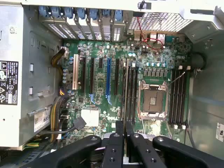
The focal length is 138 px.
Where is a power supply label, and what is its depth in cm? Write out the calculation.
Location: (7, 83)
Endpoints: (8, 104), (9, 61)
Size in pixels = sqrt((9 - 8)^2 + (104 - 61)^2) = 43 px
Physical size ≈ 6.3 cm
Distance = focal length * physical size / size in pixels = 138 * 6.3 / 43 = 20.2 cm
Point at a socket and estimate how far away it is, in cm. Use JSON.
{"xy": [153, 101], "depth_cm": 34.8}
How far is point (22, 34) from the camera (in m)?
0.20
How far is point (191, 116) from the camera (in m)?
0.34
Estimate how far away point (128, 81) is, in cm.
34.4
